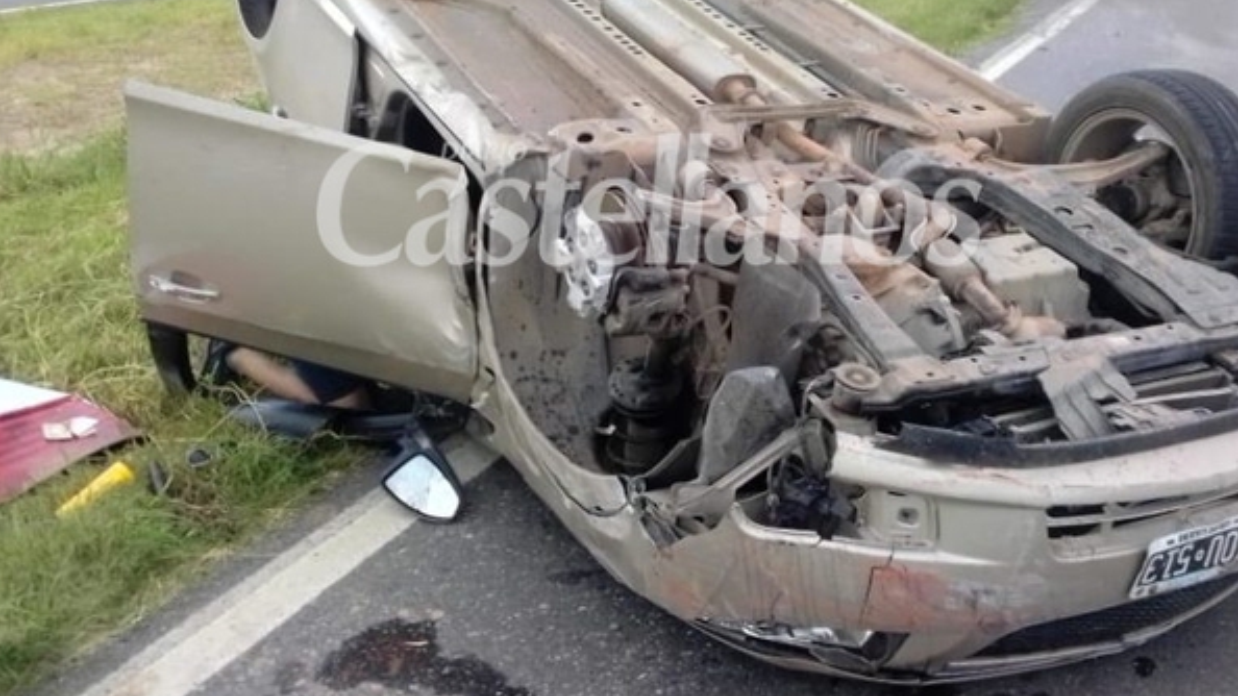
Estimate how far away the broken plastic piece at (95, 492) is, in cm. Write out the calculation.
Endpoints: (55, 511), (132, 468)
Actual size ~ 22.8 cm
Apparent size = sqrt((132 - 55)**2 + (511 - 468)**2) = 88 px
Focal length ~ 1320 px
Depth = focal length * actual size / apparent size = 1320 * 22.8 / 88 = 342.0 cm
